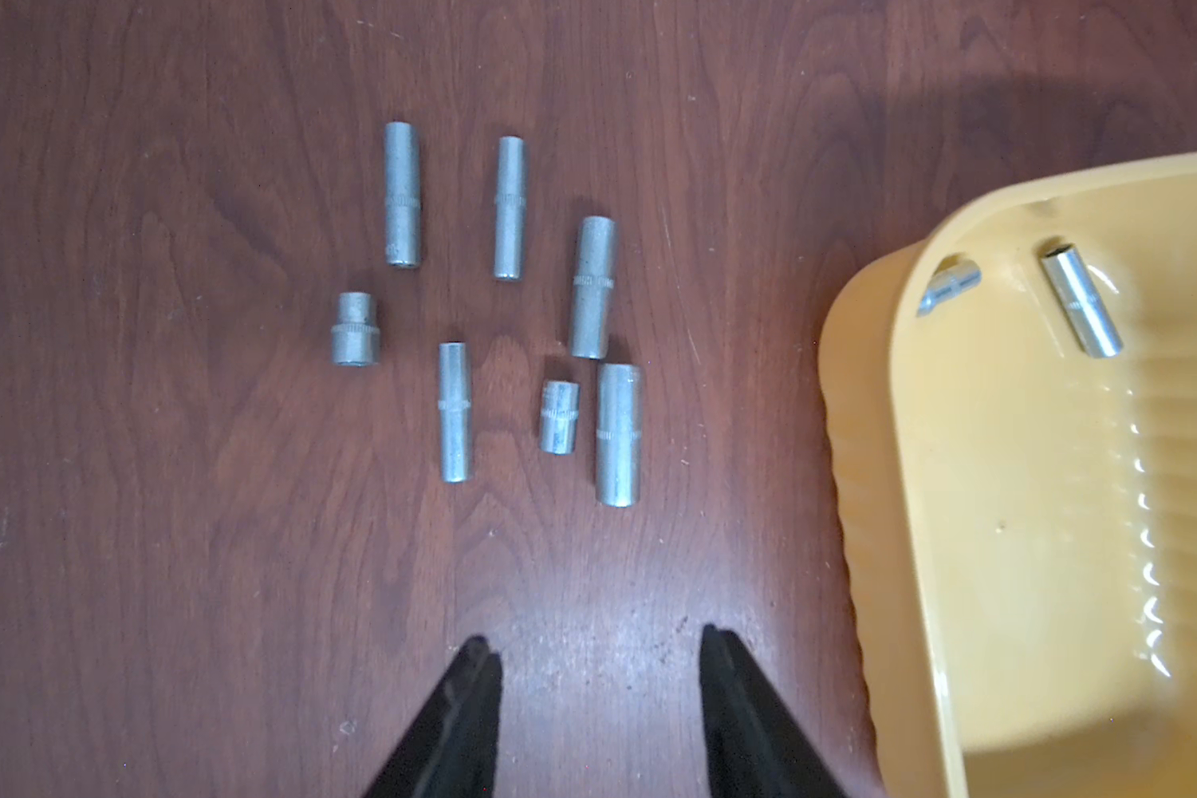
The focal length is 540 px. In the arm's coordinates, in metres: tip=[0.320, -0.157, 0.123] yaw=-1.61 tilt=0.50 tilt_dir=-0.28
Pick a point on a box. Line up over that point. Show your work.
Box: at (1054, 558)
Spot straight below the gripper: (570, 480)
Offset right in the picture ≈ 0.208 m
Offset up in the picture ≈ -0.036 m
Picture right, in the arm's axes = (cos(yaw), sin(yaw)) = (cos(-1.61), sin(-1.61)) = (-0.039, -0.999)
Picture up, in the arm's axes = (-sin(yaw), cos(yaw)) = (0.999, -0.039)
Move = offset right * picture right + offset up * picture up = 0.208 * (-0.039, -0.999) + (-0.036) * (0.999, -0.039) = (-0.044, -0.206) m
Goal = tip + move = (0.320, -0.157) + (-0.044, -0.206) = (0.276, -0.363) m
Length of the move = sqrt((-0.044)^2 + (-0.206)^2) = 0.211 m
Lined up already (within 0.02 m)? 0.211 >= 0.02, so no
